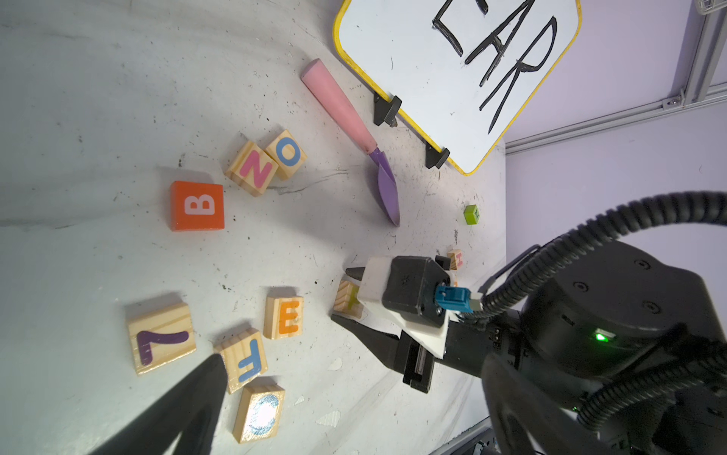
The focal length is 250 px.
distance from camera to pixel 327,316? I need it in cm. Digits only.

26.1

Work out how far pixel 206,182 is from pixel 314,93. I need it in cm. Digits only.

13.8

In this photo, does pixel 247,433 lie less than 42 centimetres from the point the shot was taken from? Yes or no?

yes

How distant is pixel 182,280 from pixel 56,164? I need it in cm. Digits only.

8.7

